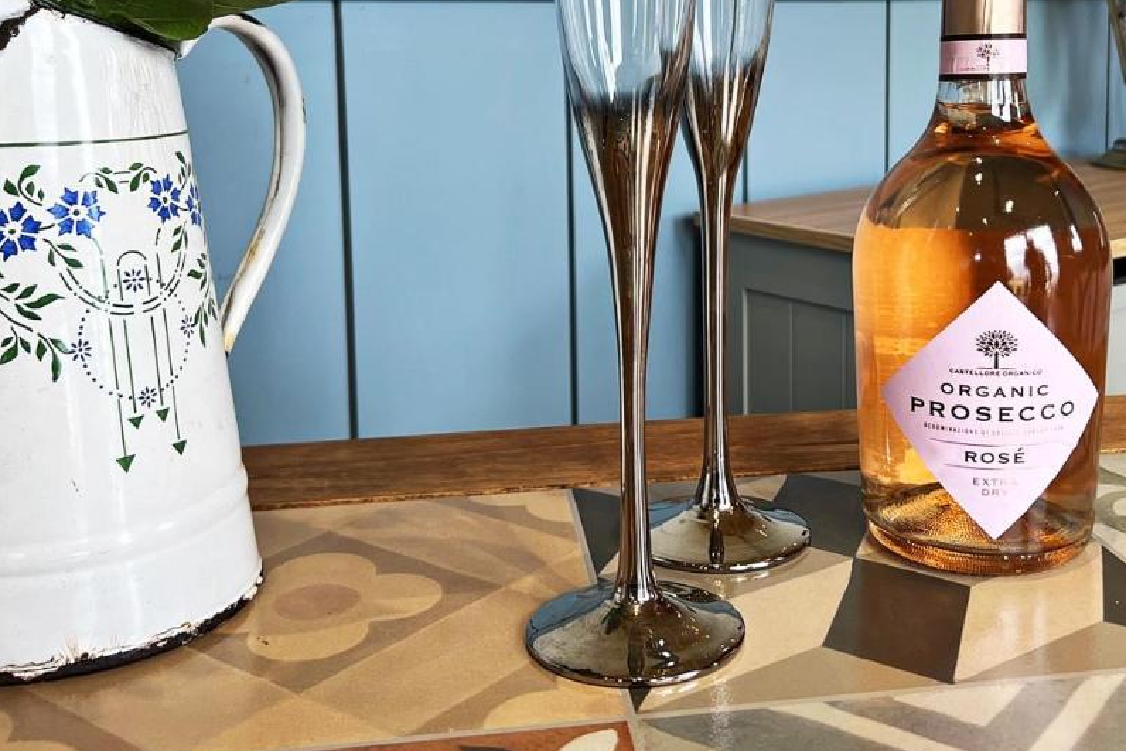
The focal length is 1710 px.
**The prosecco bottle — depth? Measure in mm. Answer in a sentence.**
The depth is 647 mm.

